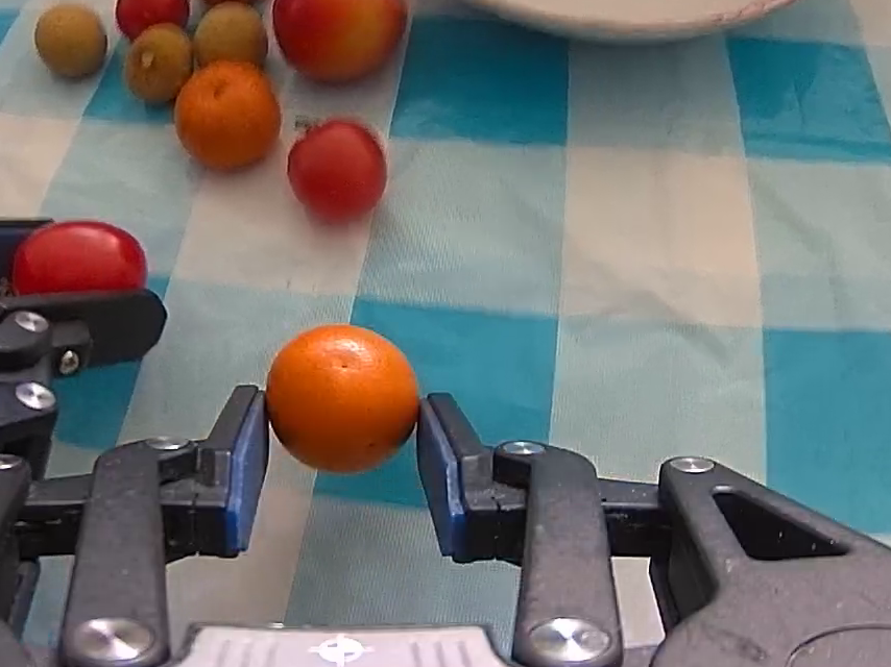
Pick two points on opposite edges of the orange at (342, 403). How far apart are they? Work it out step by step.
True size ≈ 2.6 cm
Opposite edges: (342, 325), (342, 472)
Size in the image = 472 - 325 = 147 px
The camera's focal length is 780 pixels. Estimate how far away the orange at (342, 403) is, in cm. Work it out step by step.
Depth = focal length × true size / size in the image = 780 × 2.6 / 147 = 13.8 cm
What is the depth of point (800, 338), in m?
0.175
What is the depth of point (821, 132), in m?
0.206
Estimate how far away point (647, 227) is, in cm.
20.2
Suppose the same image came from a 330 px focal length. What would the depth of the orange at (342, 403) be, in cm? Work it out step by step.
Depth = focal length × true size / size in the image = 330 × 2.6 / 147 = 5.8 cm
